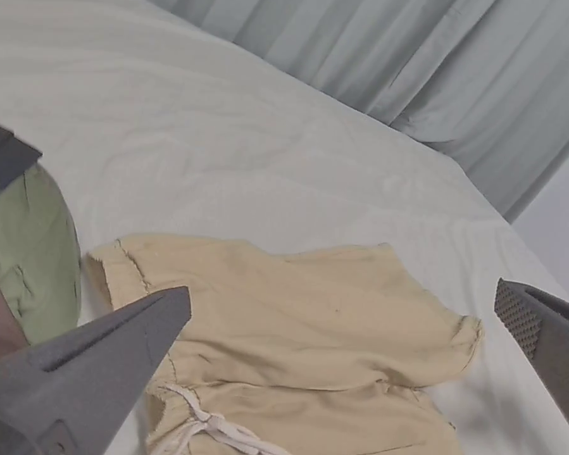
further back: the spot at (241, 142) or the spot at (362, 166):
spot at (362, 166)
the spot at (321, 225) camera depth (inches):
20.9
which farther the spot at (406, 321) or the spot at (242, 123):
spot at (242, 123)
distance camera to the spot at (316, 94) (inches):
43.3
